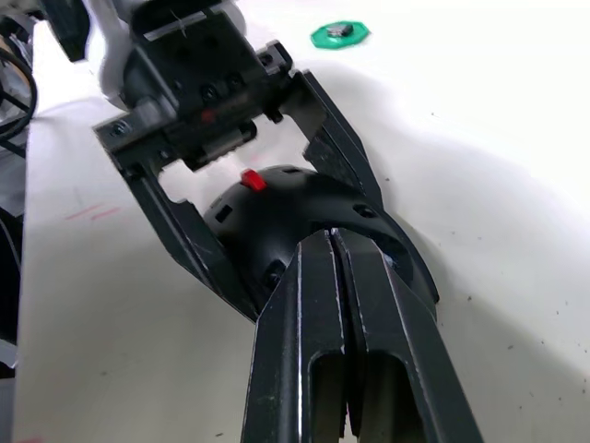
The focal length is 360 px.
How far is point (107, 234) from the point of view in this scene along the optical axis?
0.642ft

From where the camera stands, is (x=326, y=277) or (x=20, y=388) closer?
(x=326, y=277)

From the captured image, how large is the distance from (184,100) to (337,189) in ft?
0.21

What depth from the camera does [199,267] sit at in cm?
12.2

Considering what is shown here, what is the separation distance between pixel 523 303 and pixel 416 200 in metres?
0.06

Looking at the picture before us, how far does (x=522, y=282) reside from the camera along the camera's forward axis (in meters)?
0.13

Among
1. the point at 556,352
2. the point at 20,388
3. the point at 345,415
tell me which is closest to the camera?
the point at 345,415

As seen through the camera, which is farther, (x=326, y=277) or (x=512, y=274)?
(x=512, y=274)

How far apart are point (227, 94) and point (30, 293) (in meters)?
0.14

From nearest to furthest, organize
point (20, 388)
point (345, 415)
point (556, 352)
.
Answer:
point (345, 415) < point (556, 352) < point (20, 388)

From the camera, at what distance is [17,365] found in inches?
5.98

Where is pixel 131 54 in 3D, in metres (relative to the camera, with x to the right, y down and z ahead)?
(-0.058, -0.058, 0.128)

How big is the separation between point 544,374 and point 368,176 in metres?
0.09

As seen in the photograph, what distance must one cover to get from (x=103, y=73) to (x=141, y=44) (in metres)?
0.02

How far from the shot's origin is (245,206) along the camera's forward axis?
0.14m

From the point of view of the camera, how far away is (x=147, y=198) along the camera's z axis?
0.420 feet

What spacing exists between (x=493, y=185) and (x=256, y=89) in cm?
11.4

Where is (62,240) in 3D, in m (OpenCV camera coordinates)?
(-0.129, 0.013, 0.201)

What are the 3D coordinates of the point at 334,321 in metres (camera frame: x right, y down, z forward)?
(0.007, 0.018, 0.061)

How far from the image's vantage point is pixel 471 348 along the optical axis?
11.9 cm

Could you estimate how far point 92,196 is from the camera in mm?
224

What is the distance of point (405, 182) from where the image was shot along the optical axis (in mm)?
177
